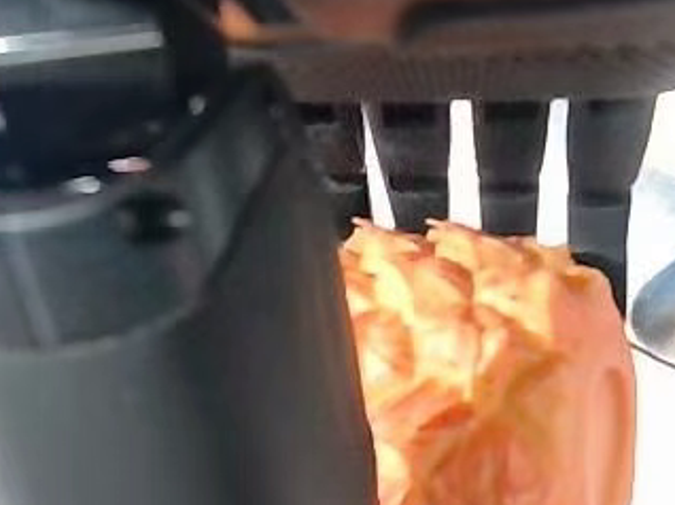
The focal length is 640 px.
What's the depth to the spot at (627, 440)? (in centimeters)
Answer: 10.8 cm from the camera.
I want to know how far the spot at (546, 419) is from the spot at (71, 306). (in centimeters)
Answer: ~7.3 cm
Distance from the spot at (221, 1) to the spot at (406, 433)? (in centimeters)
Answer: approx 6.8 cm
